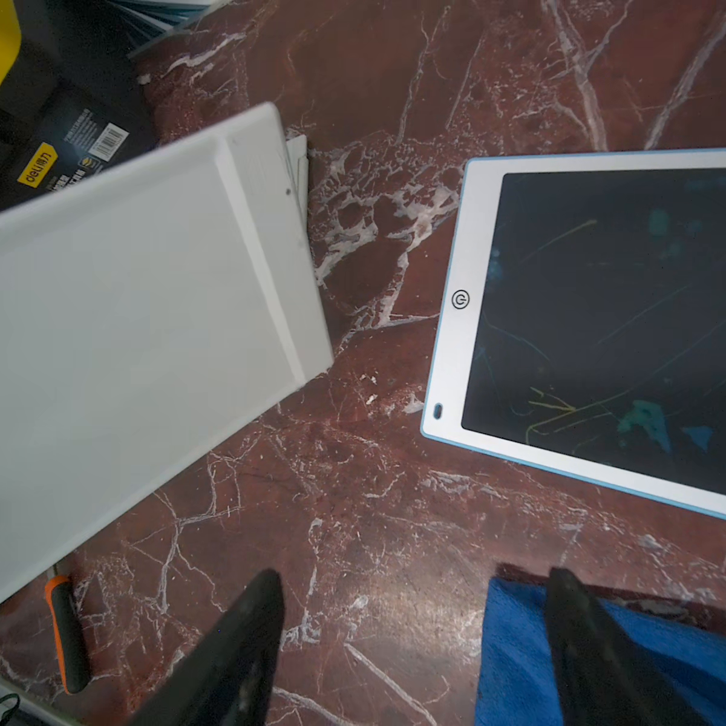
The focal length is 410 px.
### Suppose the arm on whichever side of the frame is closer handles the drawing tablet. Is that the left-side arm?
no

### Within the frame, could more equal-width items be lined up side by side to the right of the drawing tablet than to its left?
no

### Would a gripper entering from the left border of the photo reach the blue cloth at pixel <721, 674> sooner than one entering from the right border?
no

